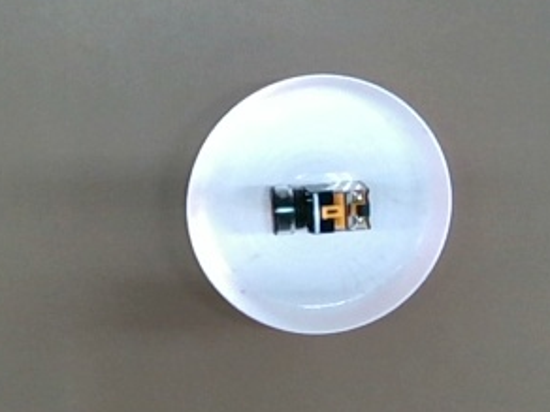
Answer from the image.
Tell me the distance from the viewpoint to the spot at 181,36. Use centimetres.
about 50.2 cm
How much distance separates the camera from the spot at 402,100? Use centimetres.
about 52.5 cm
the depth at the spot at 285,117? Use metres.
about 0.512 m
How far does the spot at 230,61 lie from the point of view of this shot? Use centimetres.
about 50.8 cm
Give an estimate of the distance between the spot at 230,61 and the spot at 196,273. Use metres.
about 0.156 m
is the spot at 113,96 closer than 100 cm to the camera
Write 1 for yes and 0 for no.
1
